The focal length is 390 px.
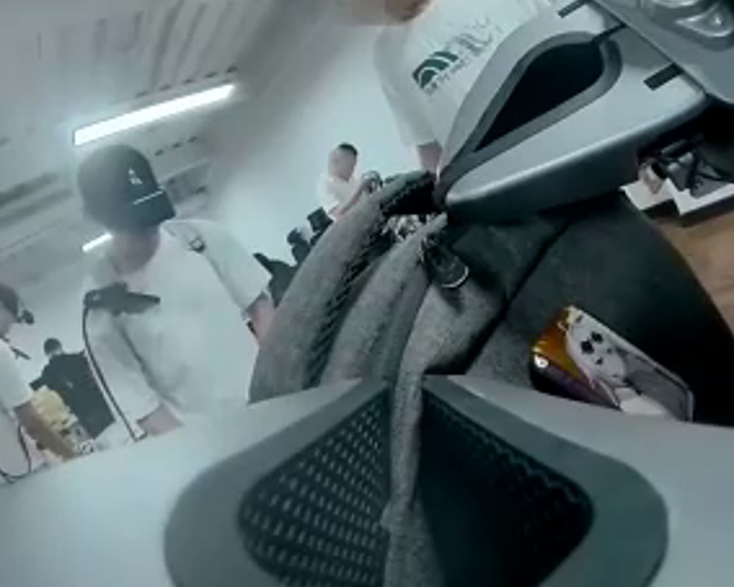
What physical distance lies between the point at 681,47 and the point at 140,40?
3233 mm

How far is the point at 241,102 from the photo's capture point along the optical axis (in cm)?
378.6

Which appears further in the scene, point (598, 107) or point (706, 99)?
point (598, 107)

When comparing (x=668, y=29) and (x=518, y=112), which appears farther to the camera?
(x=518, y=112)

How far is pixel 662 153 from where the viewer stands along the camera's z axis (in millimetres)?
121

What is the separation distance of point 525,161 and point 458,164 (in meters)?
0.03

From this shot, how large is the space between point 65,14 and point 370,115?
7.558 feet

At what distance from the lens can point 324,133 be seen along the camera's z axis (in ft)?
11.24

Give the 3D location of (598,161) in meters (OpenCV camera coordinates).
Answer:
(0.085, -0.045, 0.122)

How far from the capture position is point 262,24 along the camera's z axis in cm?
297.8

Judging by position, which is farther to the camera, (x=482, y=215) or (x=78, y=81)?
(x=78, y=81)

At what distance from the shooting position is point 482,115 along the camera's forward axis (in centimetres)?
16.1

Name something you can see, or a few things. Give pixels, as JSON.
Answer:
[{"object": "metal zip slider", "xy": [438, 275]}]

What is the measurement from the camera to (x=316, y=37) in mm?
2820

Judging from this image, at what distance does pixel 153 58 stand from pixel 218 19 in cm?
60.8

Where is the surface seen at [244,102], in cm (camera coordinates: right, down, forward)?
(-136.5, -197.2, 376.1)

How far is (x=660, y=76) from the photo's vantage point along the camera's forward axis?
10.6 cm

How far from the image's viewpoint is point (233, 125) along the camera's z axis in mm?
4074
